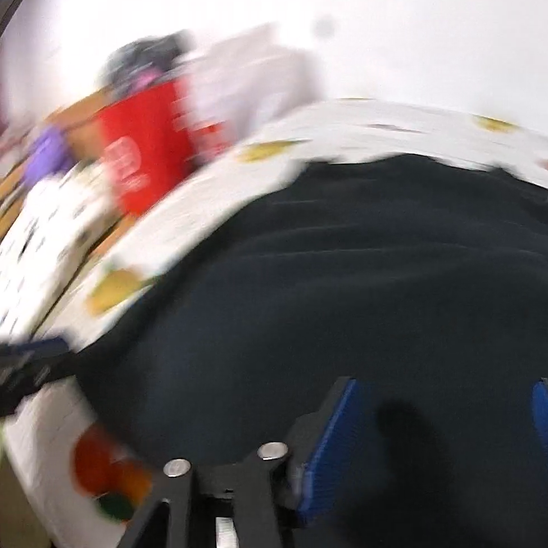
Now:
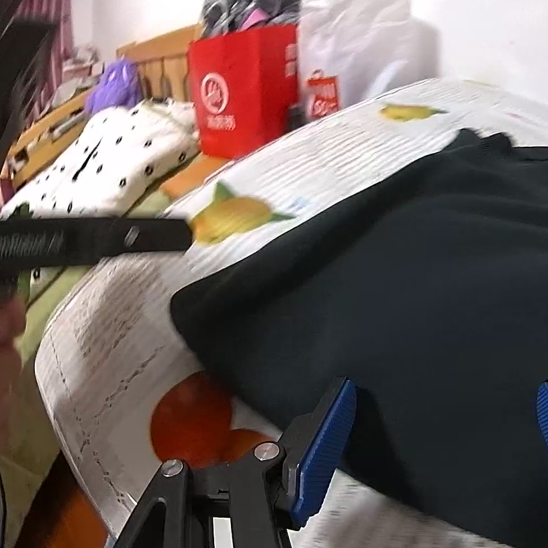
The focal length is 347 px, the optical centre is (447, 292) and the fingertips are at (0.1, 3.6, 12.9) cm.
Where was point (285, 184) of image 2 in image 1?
[155, 247]
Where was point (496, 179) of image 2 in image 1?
[311, 207]
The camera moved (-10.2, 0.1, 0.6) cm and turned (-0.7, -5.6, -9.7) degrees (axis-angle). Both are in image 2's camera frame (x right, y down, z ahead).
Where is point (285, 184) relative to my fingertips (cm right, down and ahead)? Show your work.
In image 1: (155, 247)
Lens distortion: too large to triangulate
Depth by eye ≈ 24.6 cm
Right of the camera ≈ -12.9 cm
Down from the camera ≈ -8.7 cm
Offset = (right, down, depth) − fingertips = (-12.9, -8.7, 24.6) − (0.1, 3.6, 12.9) = (-13.0, -12.3, 11.7) cm
Is that point where the fingertips would close? no
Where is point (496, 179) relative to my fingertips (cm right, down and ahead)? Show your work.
In image 1: (311, 207)
Lens distortion: too large to triangulate
Depth by eye ≈ 22.6 cm
Right of the camera ≈ 3.4 cm
Down from the camera ≈ -7.8 cm
Offset = (right, down, depth) − fingertips = (3.4, -7.8, 22.6) − (0.1, 3.6, 12.9) = (3.3, -11.4, 9.7) cm
Is that point where the fingertips would close? no
